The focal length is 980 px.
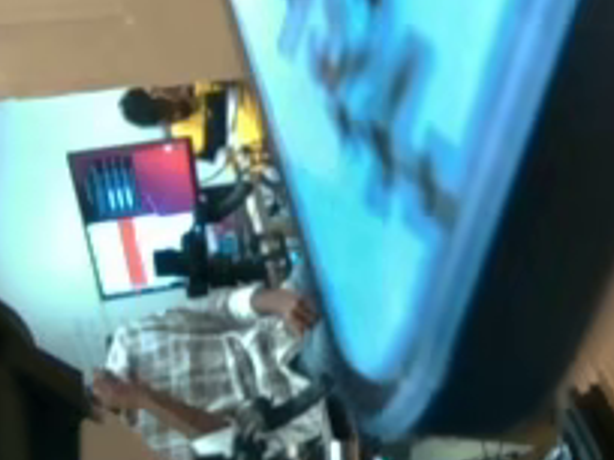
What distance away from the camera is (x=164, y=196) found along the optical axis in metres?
3.57

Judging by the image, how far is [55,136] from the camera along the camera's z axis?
12.157 feet

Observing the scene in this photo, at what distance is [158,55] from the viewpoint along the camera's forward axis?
969 millimetres

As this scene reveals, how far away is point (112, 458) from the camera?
30.6cm

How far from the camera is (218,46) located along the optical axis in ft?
3.15

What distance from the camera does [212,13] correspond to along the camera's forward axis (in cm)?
94.5

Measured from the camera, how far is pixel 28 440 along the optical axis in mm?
279
